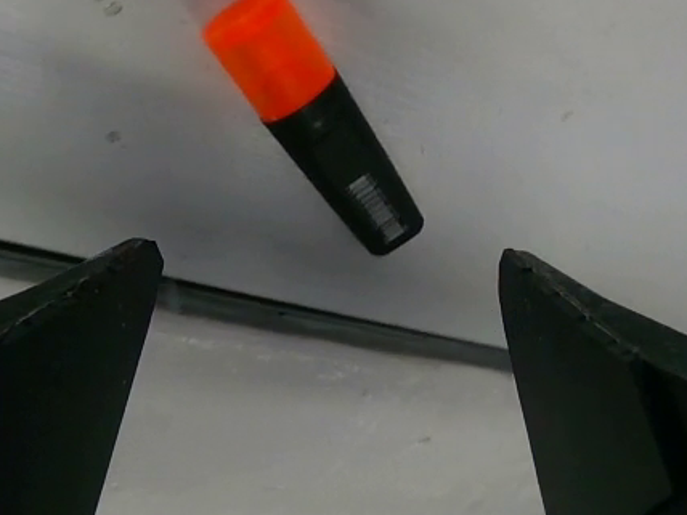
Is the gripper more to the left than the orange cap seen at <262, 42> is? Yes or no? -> No
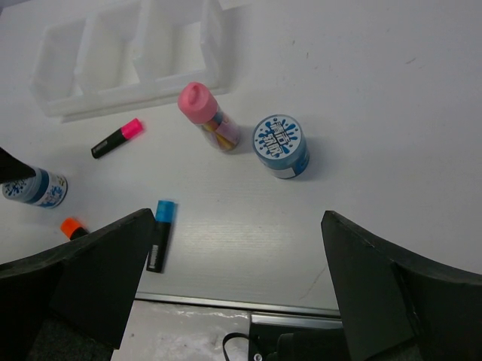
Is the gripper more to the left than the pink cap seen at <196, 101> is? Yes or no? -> No
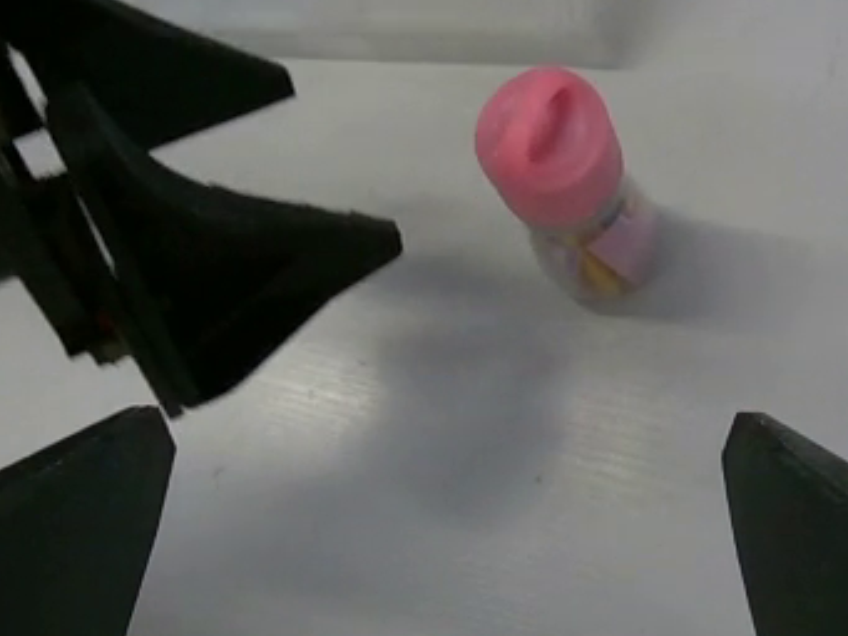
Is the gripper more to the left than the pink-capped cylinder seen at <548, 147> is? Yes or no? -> Yes
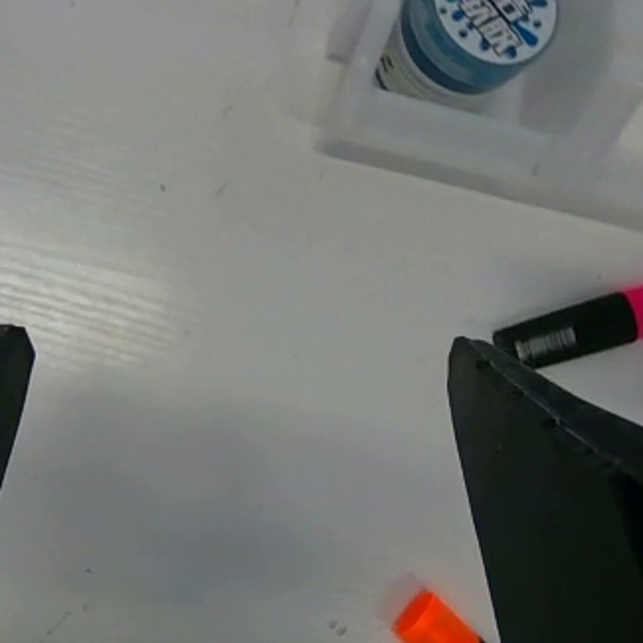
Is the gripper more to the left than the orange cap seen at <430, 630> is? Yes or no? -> Yes
